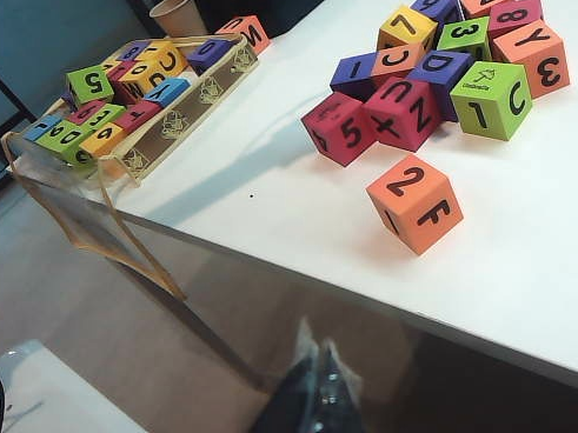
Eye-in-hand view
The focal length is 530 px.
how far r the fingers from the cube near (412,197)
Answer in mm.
321 millimeters
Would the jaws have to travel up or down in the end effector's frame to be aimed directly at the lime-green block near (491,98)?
down
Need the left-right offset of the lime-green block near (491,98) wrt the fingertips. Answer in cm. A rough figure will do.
11 centimeters to the right
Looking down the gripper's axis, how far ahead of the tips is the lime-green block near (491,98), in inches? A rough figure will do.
14 inches
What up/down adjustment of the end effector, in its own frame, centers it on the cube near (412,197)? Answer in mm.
166 millimeters down
